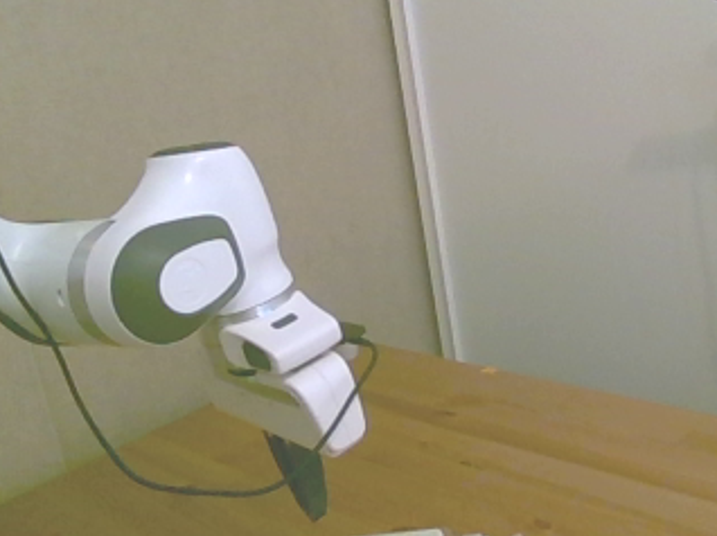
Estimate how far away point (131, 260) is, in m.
0.600
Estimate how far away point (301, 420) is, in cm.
71.1
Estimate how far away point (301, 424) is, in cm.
71.4
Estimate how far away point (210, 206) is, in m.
0.664
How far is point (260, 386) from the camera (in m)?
0.748
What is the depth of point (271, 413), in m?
0.747
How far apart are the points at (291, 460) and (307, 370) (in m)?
0.129
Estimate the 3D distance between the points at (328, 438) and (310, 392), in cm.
3.9
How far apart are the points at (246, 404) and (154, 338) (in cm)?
17.7
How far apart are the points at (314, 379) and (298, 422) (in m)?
0.054
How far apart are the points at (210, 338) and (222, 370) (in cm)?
9.2
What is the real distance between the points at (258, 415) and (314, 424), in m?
0.096
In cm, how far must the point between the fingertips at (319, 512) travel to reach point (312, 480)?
4.3
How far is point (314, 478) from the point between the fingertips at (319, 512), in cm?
4.4
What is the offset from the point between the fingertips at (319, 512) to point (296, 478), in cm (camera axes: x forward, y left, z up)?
-2.3, 1.6, 3.7
